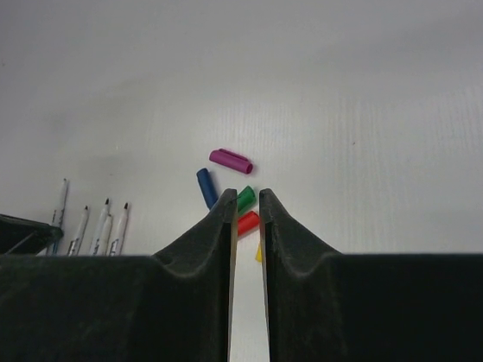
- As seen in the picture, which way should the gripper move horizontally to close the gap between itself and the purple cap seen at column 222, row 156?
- Left
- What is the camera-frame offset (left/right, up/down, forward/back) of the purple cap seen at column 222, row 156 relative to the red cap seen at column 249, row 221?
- Left: 2.4 centimeters, then up: 5.4 centimeters, then forward: 2.6 centimeters
